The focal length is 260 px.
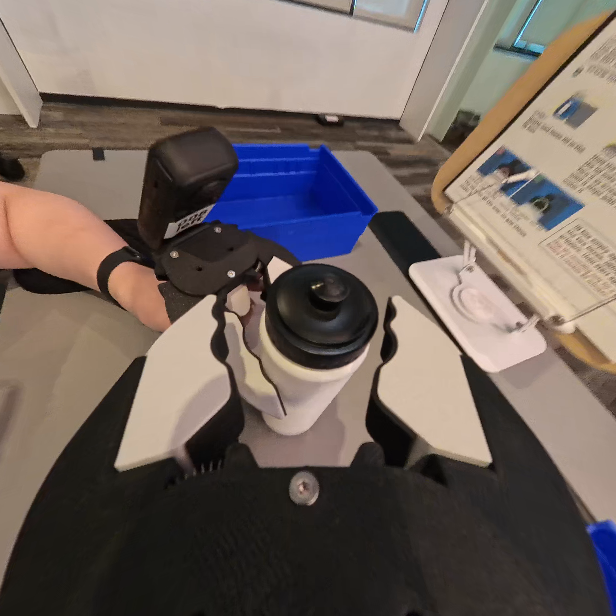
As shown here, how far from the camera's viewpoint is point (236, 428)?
0.249 feet

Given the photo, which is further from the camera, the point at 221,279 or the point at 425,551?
the point at 221,279

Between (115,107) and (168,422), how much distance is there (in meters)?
3.009

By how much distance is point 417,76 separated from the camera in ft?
9.091

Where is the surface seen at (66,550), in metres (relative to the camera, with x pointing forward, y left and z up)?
(0.045, 0.043, -0.043)

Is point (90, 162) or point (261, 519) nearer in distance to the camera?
point (261, 519)

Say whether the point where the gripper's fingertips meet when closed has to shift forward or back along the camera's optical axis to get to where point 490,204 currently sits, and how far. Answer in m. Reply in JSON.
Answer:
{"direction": "forward", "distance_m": 0.195}

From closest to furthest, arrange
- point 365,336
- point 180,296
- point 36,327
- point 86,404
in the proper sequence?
point 365,336 → point 180,296 → point 86,404 → point 36,327

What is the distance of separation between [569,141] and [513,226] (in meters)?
0.095

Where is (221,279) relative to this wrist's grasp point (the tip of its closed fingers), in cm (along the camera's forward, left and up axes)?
(4.7, 6.2, 1.5)

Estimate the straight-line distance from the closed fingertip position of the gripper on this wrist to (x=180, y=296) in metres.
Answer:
0.094

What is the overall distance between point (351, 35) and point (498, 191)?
9.910ft

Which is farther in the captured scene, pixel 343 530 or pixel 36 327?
pixel 36 327

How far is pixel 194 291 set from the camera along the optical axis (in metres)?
0.181

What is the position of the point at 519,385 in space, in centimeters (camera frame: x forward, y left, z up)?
(38.9, -31.8, -11.7)

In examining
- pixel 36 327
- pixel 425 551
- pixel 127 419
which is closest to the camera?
pixel 425 551

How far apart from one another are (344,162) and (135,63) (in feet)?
7.838

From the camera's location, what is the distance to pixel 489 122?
348 mm

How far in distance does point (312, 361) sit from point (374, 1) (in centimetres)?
343.5

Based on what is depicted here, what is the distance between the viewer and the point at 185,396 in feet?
0.240

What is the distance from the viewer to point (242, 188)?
0.495 m

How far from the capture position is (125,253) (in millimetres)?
259

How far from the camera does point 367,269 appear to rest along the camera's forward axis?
47.3cm

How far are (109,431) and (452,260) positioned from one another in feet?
1.936

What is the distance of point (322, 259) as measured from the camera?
18.37 inches

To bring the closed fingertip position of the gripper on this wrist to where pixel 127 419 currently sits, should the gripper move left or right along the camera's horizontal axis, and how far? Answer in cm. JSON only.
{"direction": "left", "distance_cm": 4.5}

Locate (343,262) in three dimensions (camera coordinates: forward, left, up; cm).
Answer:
(47.0, -6.4, 8.2)
